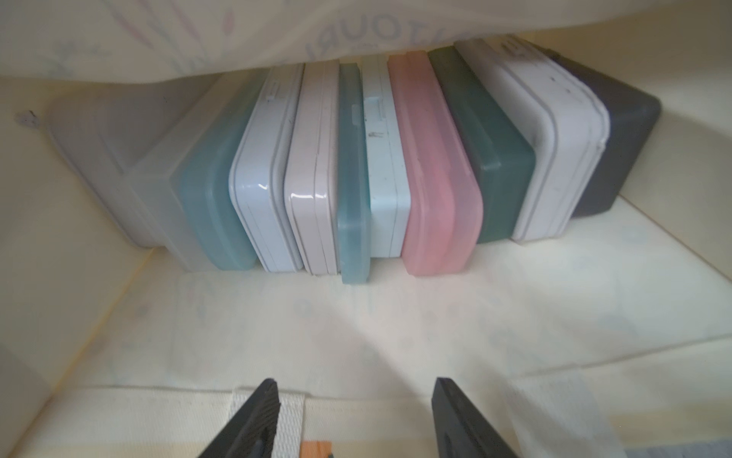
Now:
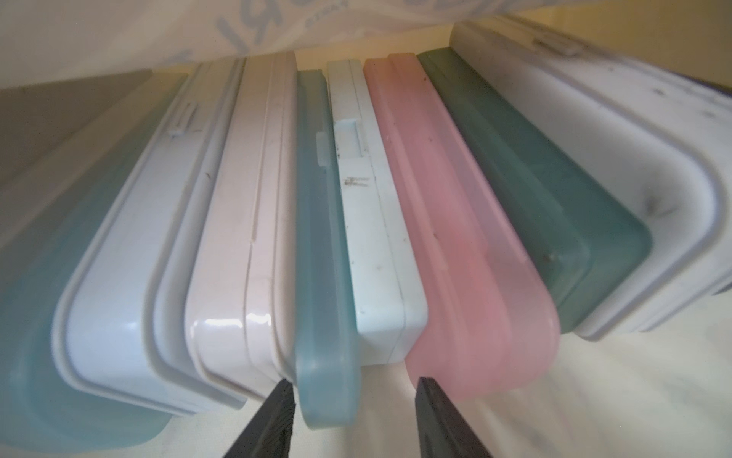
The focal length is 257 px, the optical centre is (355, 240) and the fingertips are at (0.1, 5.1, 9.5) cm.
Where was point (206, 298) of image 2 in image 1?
[295, 177]
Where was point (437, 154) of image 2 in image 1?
[429, 118]
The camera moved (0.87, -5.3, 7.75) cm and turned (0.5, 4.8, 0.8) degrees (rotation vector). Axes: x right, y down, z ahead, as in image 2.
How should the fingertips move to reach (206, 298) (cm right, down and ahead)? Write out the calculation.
Match in image 1: (295, 177)
Lens distortion: small, but non-square pixels can throw off triangulation
Depth: about 8.2 cm
Right of the camera: about -4.8 cm
Down from the camera: about 1.7 cm
From the fingertips = (right, down, depth) - fingertips = (-4.8, 1.7, 8.2) - (0.1, 5.1, 9.5) = (-4.9, -3.4, -1.3) cm
Would the fingertips close on that exact spot? no
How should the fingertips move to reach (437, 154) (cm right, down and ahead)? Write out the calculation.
Match in image 1: (429, 118)
Lens distortion: small, but non-square pixels can throw off triangulation
Depth: about 12.7 cm
Right of the camera: about 4.0 cm
Down from the camera: about -4.0 cm
From the fingertips = (right, down, depth) - fingertips = (4.0, -4.0, 12.7) - (0.1, 5.1, 9.5) = (3.9, -9.1, 3.2) cm
Would the fingertips close on that exact spot? no
